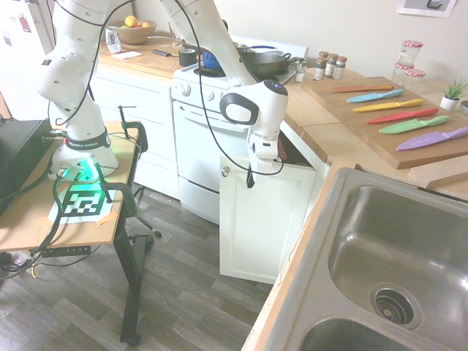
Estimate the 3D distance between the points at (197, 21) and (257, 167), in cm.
38.3
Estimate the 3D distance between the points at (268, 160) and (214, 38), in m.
0.336
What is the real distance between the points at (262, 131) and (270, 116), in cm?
5.1
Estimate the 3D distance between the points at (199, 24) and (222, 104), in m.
0.193
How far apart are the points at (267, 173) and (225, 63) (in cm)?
32.8
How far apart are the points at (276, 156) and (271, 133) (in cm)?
6.5
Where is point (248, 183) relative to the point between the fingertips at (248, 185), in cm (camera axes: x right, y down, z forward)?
-0.1, -0.5, -2.0
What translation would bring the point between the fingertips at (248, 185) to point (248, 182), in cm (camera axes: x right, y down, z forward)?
-0.1, -1.0, -2.6
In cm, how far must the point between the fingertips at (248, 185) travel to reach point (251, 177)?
5.3
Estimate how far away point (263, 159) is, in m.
0.783
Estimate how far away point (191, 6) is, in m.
0.626
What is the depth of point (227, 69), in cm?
81.2
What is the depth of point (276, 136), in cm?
79.6
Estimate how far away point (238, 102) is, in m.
0.731
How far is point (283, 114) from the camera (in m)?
0.757
